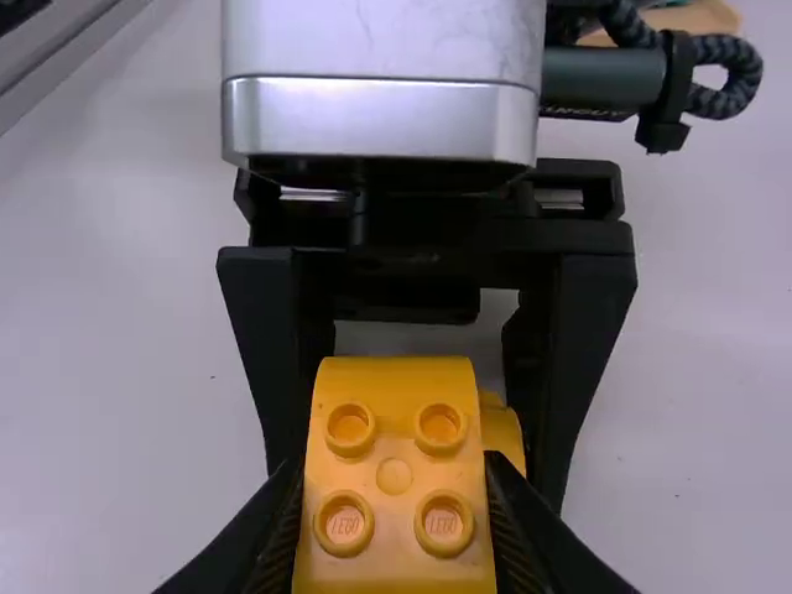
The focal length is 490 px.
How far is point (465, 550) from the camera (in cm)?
8.1
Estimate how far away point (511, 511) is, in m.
0.072
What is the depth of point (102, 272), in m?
0.210
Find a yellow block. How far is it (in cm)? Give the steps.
Location: (394, 500)
Edges: (305, 475), (483, 475)
Size in pixels = 483 - 305 = 178 px
Physical size ~ 3.2 cm
Depth = focal length * physical size / size in pixels = 490 * 3.2 / 178 = 8.8 cm
